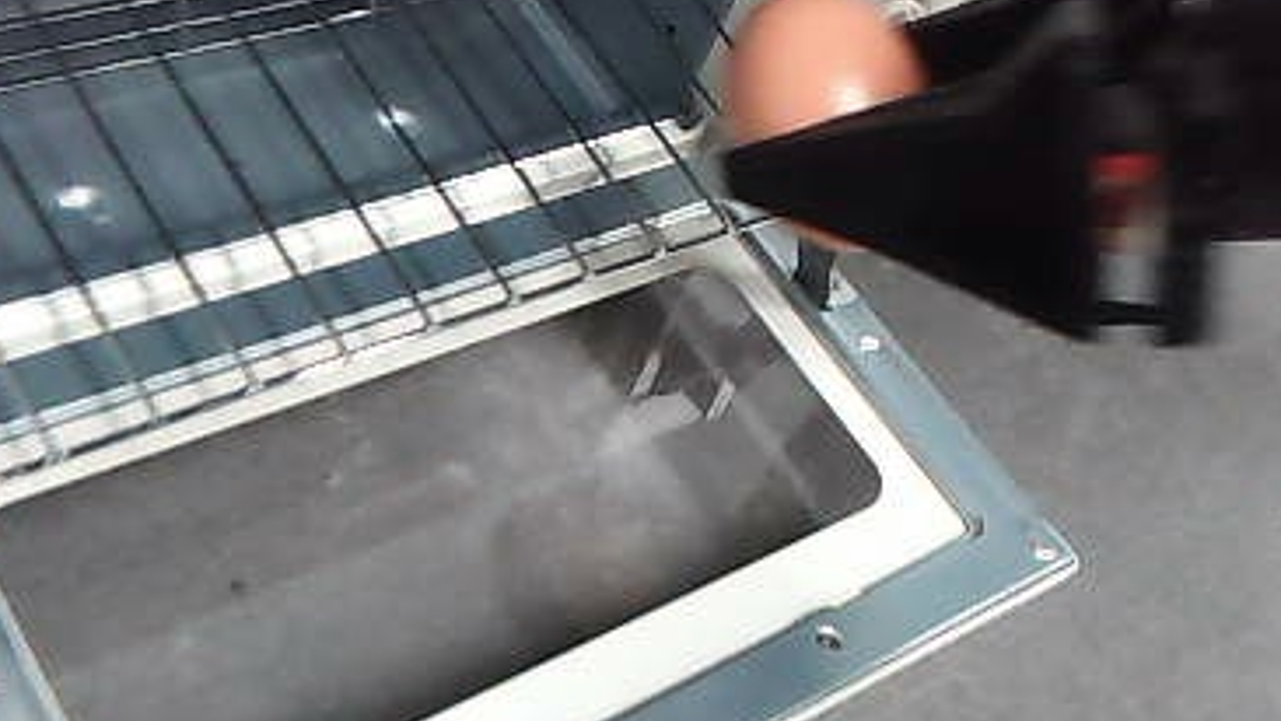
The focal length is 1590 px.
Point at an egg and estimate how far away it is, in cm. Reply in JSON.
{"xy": [817, 50], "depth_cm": 34.2}
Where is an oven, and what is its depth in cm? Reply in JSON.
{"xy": [127, 68], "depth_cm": 46.8}
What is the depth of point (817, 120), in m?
0.34
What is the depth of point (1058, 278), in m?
0.31
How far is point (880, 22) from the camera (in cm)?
35.1
